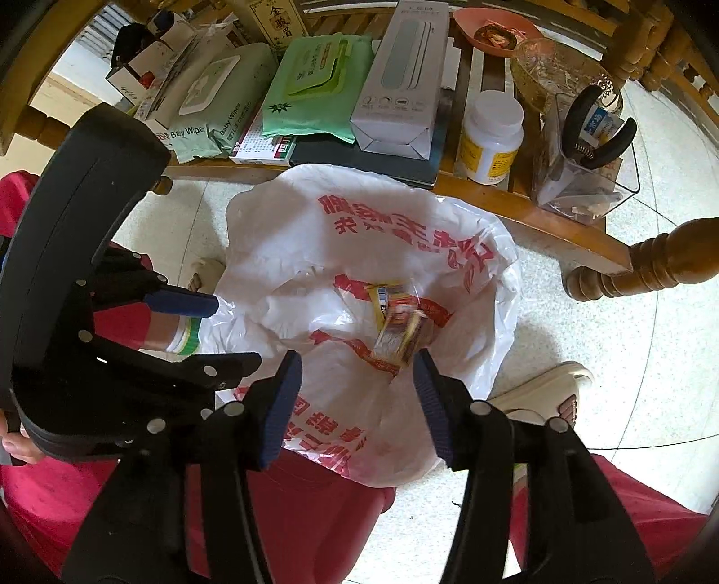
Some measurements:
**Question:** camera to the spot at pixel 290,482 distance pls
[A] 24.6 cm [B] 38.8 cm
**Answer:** [A]

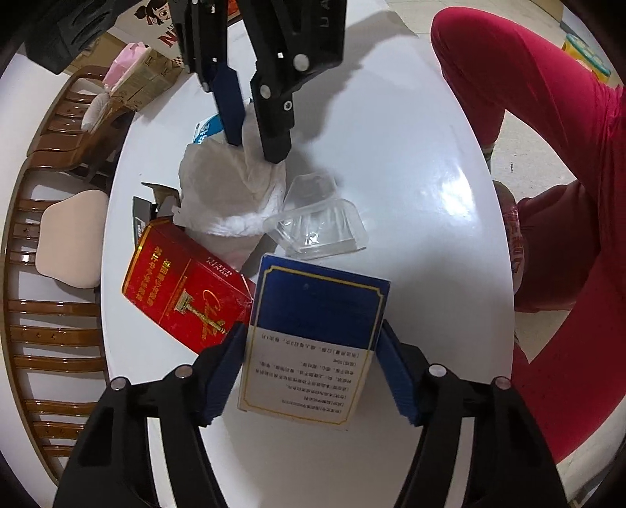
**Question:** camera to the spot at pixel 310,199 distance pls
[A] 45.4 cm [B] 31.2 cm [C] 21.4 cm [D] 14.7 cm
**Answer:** [D]

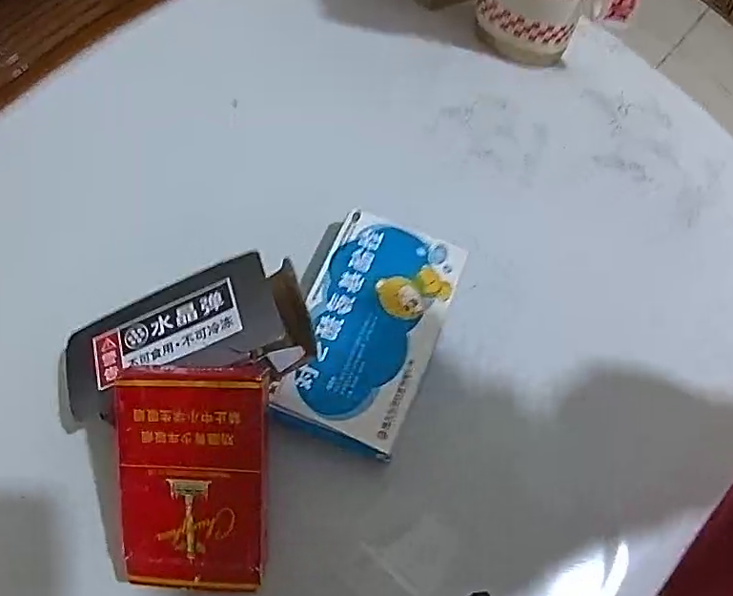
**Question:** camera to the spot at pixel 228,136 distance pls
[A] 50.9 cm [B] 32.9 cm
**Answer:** [B]

